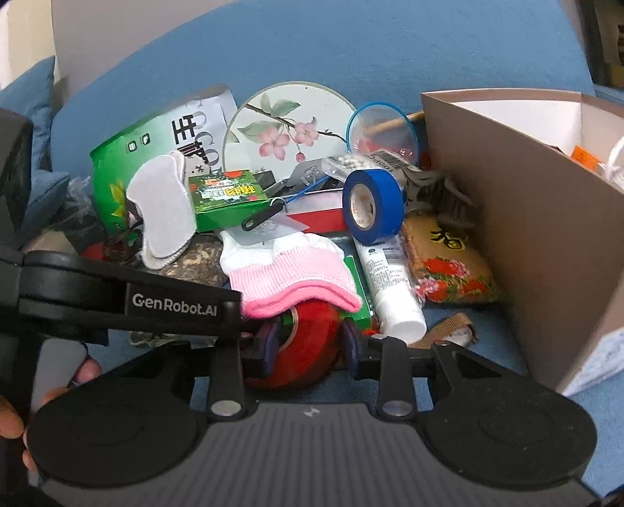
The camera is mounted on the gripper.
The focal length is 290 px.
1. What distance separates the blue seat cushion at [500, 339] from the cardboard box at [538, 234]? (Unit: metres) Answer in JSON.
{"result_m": 0.074}
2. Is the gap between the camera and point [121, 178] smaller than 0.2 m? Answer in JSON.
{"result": false}
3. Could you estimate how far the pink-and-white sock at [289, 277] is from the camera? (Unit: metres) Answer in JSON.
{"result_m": 0.143}
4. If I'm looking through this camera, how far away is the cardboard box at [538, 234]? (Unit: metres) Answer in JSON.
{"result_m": 0.109}
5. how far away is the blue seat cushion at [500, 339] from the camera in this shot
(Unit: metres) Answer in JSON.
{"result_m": 0.149}
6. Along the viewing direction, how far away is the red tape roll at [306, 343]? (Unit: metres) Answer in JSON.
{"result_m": 0.129}
